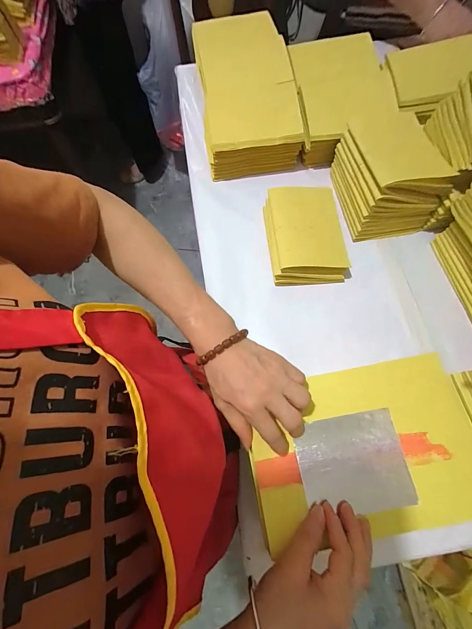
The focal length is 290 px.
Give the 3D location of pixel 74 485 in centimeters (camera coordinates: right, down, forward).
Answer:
(-8.0, 8.5, 14.5)

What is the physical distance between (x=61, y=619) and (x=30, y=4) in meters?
1.49

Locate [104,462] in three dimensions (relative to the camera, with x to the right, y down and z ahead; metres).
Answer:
(-0.073, 0.082, 0.162)

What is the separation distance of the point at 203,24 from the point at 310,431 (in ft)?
2.80

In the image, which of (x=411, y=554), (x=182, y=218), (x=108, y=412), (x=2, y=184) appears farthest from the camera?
(x=182, y=218)

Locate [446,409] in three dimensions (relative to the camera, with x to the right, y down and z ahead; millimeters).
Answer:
(225, 101, 312)

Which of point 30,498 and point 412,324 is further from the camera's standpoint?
point 412,324

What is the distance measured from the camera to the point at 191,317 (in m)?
0.30

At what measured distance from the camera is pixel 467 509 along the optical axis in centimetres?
27.8

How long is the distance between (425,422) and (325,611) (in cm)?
19.3

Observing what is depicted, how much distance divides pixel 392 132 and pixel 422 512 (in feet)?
1.94

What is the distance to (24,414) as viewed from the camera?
0.459ft

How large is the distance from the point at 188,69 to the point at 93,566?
92.2 centimetres

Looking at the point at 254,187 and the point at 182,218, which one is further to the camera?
the point at 182,218

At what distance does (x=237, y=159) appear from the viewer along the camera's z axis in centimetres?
54.2

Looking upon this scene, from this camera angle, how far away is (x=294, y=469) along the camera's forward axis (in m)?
0.30

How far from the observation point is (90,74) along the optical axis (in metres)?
1.37

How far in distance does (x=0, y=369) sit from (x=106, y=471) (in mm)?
76

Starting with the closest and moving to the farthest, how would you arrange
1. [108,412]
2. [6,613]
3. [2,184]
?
[6,613] < [108,412] < [2,184]

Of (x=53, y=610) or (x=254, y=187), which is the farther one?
(x=254, y=187)

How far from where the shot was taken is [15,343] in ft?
0.48

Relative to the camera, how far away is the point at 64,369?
0.16m

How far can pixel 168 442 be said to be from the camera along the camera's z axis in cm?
18.3
